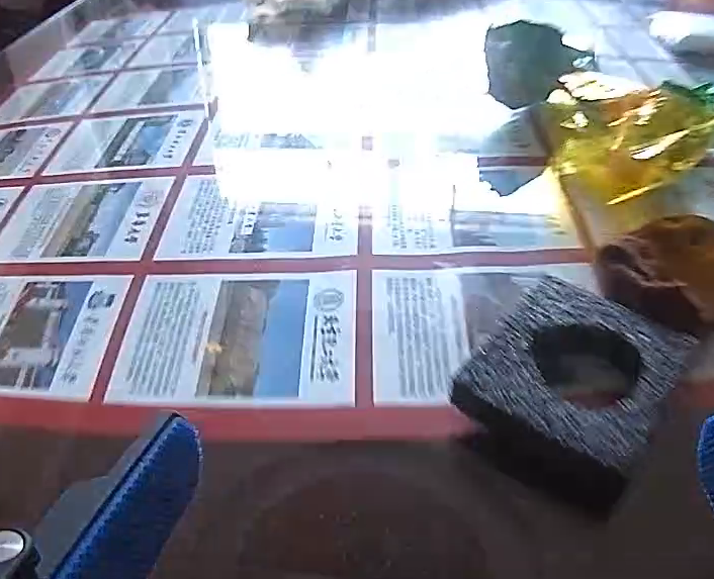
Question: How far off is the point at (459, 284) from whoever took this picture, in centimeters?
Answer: 25.5 cm

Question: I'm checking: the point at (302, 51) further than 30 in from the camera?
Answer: nope

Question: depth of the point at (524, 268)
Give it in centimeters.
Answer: 26.0 cm

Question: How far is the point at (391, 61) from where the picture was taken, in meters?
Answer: 0.434 m

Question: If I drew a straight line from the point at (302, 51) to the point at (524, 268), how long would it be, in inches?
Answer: 11.4 in

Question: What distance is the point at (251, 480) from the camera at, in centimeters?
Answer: 19.3 cm

